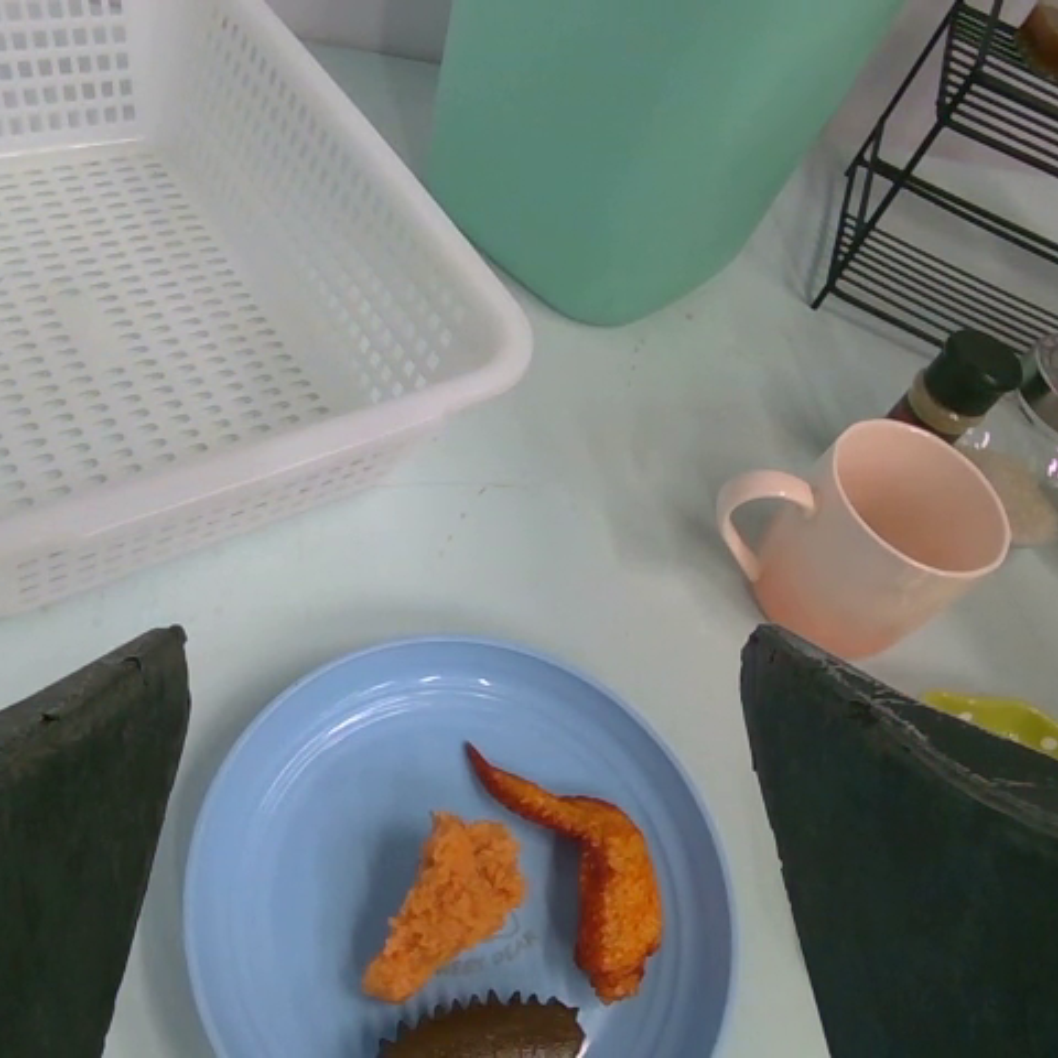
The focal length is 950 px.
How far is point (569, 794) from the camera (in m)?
0.382
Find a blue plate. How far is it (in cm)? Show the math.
Pixel: (294, 860)
Edge pixels: (190, 848), (719, 848)
Size in pixels = 719 - 190 = 529 px
Actual size ≈ 19.6 cm
Distance from the camera = focal length * actual size / size in pixels = 950 * 19.6 / 529 = 35.2 cm
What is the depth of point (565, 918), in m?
0.355
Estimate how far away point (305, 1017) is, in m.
0.313
